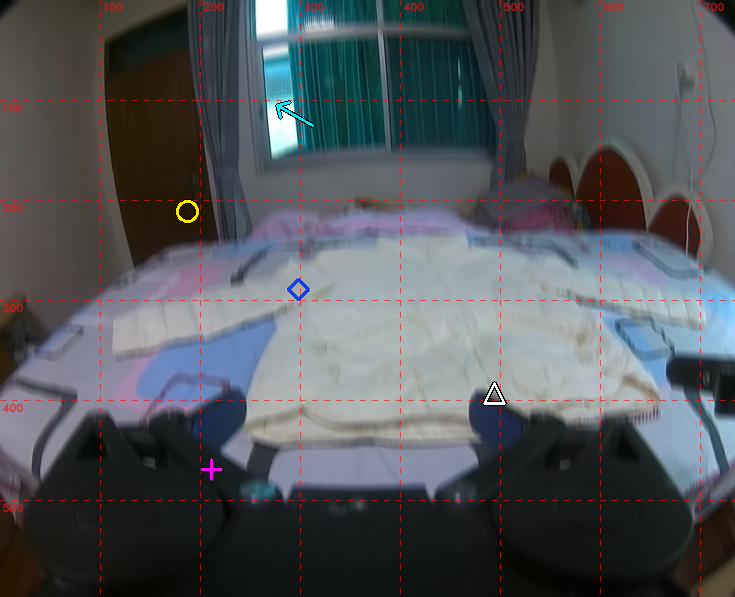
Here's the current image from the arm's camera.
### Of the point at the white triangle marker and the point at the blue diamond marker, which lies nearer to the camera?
The point at the white triangle marker.

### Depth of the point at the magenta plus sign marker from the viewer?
~0.06 m.

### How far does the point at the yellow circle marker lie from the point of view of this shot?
~2.08 m.

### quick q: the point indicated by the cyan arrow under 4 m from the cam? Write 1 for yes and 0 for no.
1

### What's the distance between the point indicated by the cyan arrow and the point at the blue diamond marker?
~1.91 m.

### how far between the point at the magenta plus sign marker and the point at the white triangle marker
~0.33 m.

